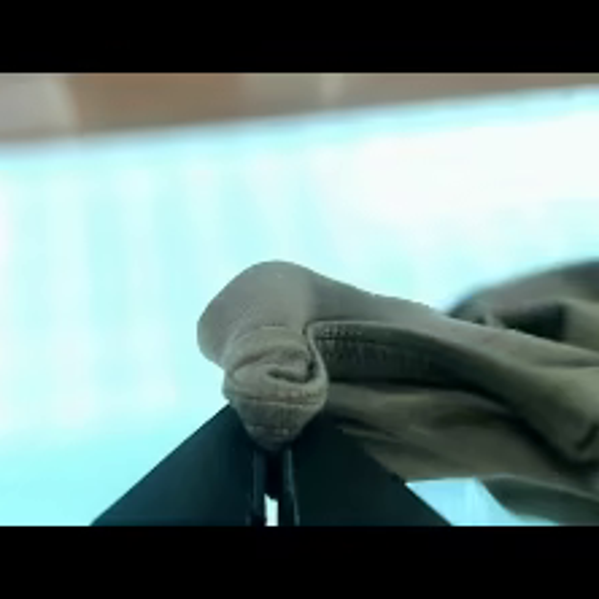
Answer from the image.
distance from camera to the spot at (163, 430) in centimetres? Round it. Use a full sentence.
The distance from the camera to the spot at (163, 430) comes out to 59 cm.
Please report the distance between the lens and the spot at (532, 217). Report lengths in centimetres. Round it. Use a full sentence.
By my estimate, the spot at (532, 217) is 73 cm from the camera.
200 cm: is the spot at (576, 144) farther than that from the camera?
no
